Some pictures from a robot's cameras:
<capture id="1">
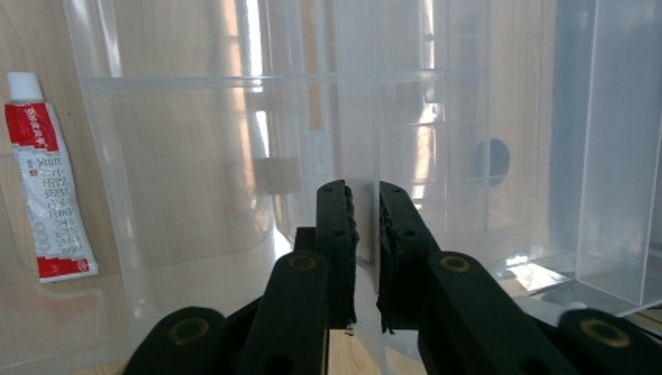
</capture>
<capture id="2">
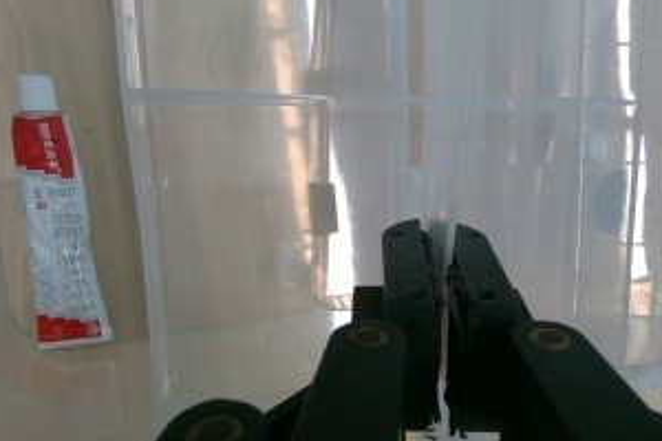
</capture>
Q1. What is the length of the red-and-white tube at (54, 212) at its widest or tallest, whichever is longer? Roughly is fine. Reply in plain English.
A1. It comes to about 12 centimetres.

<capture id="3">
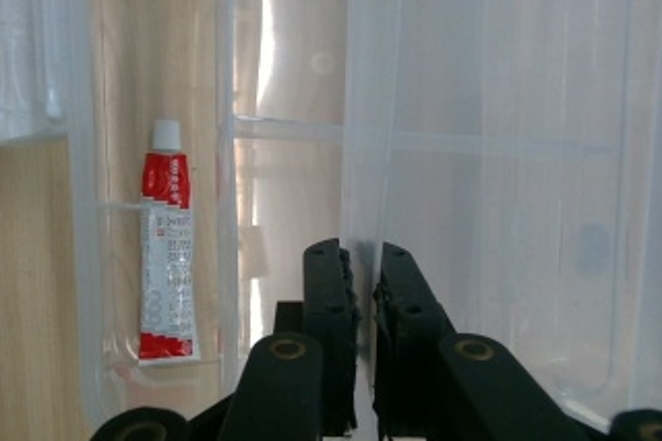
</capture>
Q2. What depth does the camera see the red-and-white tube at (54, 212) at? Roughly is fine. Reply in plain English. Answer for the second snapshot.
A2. Roughly 21 centimetres.

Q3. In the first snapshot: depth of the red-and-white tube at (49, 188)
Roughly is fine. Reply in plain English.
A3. It's 19 centimetres away.

